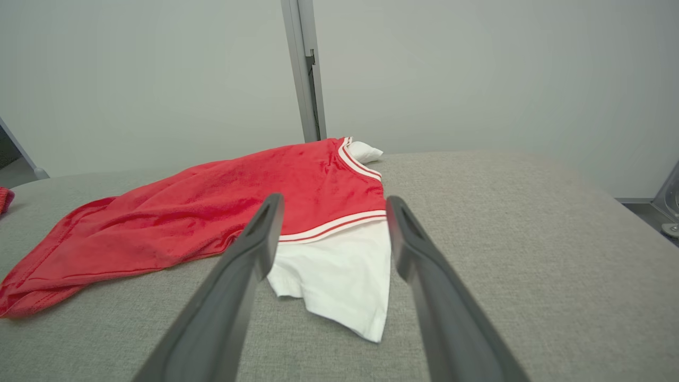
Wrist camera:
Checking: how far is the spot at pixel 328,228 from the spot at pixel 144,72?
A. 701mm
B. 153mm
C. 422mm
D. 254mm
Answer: A
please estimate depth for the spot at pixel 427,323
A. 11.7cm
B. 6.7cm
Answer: B
